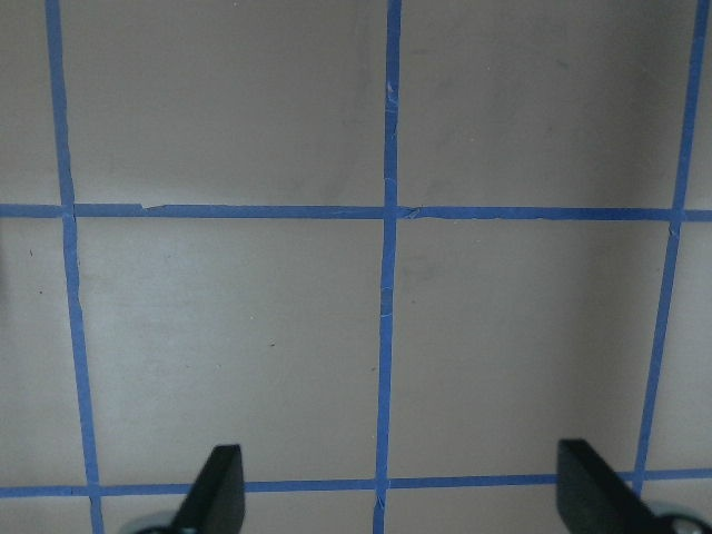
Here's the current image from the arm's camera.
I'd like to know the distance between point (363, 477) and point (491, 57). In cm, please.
Looks like 36.7 cm.
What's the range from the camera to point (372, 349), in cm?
I'd estimate 43.7 cm.
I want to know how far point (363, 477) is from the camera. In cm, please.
Estimated at 46.1 cm.
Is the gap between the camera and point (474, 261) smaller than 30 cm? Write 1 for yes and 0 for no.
0
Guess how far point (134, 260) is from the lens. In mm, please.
408 mm from the camera.
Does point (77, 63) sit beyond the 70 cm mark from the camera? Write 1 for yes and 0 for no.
0
